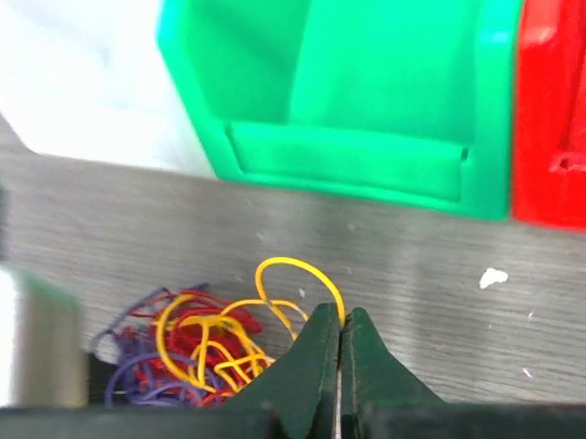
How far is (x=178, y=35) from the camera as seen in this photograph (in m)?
0.192

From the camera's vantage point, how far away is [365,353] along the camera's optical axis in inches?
4.06

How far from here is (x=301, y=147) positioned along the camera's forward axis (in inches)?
7.87

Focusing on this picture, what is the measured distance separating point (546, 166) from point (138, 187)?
0.213 metres

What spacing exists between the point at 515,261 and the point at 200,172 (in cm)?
13.4

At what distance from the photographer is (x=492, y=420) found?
0.032m

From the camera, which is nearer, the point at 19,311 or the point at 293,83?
the point at 19,311

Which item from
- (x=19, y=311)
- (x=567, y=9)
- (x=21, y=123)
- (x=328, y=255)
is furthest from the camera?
(x=21, y=123)

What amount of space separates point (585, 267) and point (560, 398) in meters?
0.048

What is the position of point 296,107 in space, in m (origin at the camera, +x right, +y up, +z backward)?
(0.002, 0.051, -0.252)

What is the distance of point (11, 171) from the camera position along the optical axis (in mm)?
351

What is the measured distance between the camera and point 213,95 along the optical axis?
0.687ft

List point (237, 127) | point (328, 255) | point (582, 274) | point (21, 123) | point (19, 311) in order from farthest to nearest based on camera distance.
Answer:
point (21, 123), point (328, 255), point (237, 127), point (582, 274), point (19, 311)

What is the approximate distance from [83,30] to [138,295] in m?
0.141

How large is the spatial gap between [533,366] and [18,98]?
0.261 meters

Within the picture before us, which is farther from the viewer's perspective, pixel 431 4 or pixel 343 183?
pixel 431 4

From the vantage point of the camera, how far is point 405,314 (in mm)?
217

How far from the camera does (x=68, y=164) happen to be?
1.073 ft

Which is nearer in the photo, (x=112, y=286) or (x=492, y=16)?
(x=492, y=16)

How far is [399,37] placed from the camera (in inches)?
9.12

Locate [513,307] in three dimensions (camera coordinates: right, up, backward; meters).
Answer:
(0.084, -0.033, -0.196)

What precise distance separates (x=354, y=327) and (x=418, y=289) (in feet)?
0.333

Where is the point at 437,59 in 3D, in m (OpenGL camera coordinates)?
(0.060, 0.066, -0.222)
